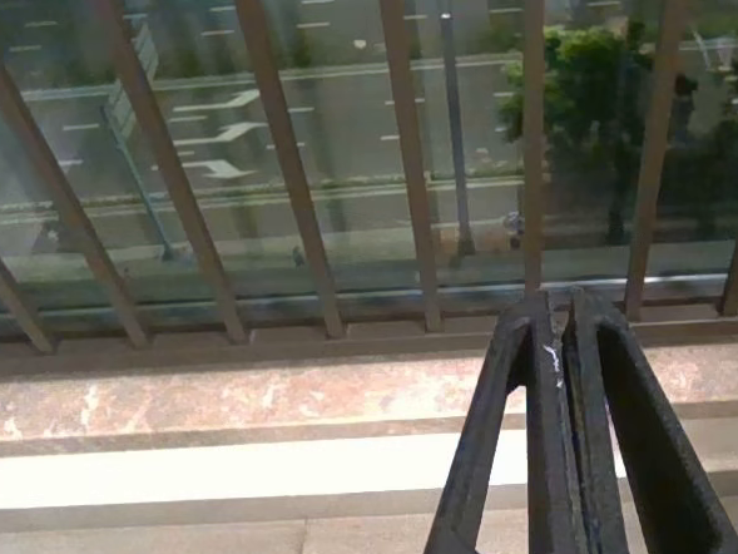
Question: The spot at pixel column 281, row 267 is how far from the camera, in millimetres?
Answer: 1000 millimetres.

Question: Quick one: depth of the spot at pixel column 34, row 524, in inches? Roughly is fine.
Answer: 50 inches.

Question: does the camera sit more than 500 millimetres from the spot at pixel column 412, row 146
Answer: Yep.

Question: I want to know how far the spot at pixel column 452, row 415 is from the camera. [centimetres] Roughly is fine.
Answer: 100 centimetres.

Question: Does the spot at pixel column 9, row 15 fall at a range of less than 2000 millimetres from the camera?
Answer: Yep.

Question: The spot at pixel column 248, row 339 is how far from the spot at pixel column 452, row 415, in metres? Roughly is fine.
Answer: 0.27 metres.

